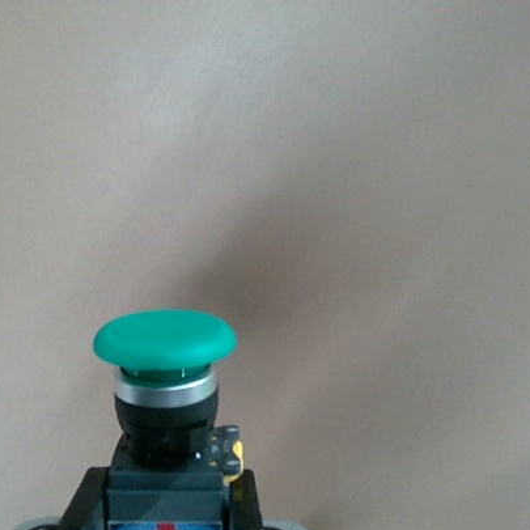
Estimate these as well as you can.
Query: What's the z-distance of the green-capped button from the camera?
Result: 0.132 m
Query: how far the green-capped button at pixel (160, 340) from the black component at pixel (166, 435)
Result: 0.025 m
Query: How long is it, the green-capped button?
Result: 0.038 m
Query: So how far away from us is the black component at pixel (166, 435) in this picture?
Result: 0.133 m
